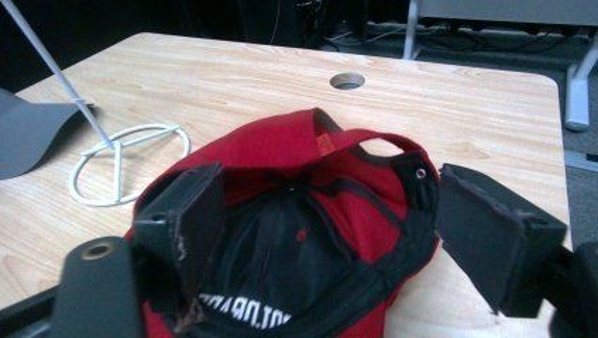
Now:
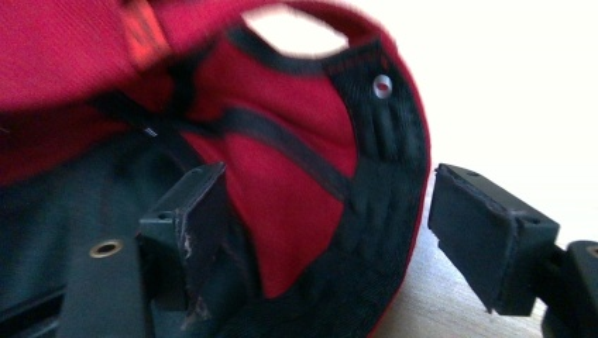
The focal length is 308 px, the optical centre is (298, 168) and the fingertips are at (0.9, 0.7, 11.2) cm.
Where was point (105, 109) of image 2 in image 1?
[266, 176]
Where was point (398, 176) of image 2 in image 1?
[429, 218]
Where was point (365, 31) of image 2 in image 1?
[413, 148]
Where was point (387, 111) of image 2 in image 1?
[423, 185]
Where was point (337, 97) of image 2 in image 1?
[396, 177]
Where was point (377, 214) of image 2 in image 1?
[418, 234]
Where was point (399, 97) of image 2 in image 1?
[429, 179]
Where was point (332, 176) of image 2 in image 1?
[394, 217]
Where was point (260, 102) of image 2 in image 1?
[358, 177]
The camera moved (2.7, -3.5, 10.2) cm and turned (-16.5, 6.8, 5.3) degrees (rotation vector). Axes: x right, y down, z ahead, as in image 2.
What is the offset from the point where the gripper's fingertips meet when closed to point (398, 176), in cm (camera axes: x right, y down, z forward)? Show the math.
Same point in image 1: (429, 218)
Lens distortion: small
Without the rotation = (429, 218) rotated by (16.5, -6.8, -5.3) degrees = (387, 118)
Shift in y = 118 - 176 = -58 px
Pixels from centre = 118 - 168 = -50 px
Depth = (focal length * move down - pixels from centre * move ahead) / shift = (308 * (-3.5) - (-50) * 10.2) / (-58) = (-1078 - (-510)) / (-58) = -568 / (-58) = 9.8 cm
Right of the camera = (x - centre x) * depth / focal length = (398 - 298) * 9.8 / 308 = 3.2 cm
Down from the camera = (y - centre y) * depth / focal length = (176 - 168) * 9.8 / 308 = 0.3 cm
From the fingertips = (right, down, depth) - fingertips = (3.2, 0.3, 9.8) - (0.9, 0.7, 11.2) = (2.3, -0.4, -1.4) cm
If I closed now, would that point be between the fingertips? maybe
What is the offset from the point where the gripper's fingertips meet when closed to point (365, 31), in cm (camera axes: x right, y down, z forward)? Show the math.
Same point in image 1: (413, 148)
Lens distortion: small, but the shift is too small to rely on once the turn is undone
Estimated depth: about 9.6 cm
Right of the camera = (x - centre x) * depth / focal length = (365 - 298) * 9.6 / 308 = 2.1 cm
Down from the camera = (y - centre y) * depth / focal length = (31 - 168) * 9.6 / 308 = -4.3 cm
From the fingertips = (right, down, depth) - fingertips = (2.1, -4.3, 9.6) - (0.9, 0.7, 11.2) = (1.2, -5.0, -1.6) cm
If I closed now, would that point be between the fingertips? no
